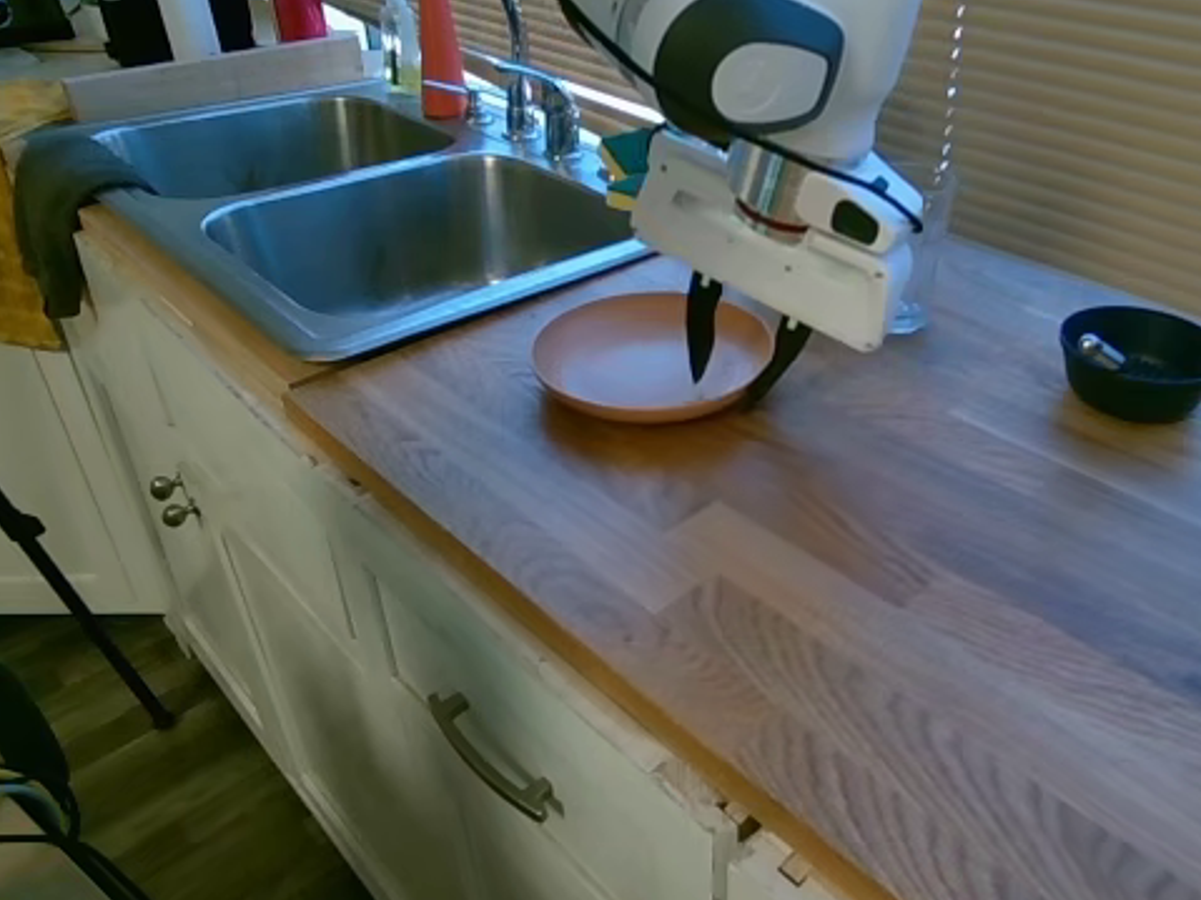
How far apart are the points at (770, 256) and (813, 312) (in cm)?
4.7
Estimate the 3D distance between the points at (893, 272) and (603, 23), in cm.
22.7
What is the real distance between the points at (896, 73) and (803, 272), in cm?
13.9
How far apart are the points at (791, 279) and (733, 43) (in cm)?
19.7
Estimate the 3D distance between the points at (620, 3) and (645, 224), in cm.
18.7
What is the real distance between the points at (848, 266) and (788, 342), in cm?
7.9
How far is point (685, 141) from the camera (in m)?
0.67
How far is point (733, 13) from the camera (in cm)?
49.5
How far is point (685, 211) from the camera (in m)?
0.68
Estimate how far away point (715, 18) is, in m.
0.49
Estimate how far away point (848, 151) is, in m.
0.60
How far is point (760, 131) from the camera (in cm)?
54.2
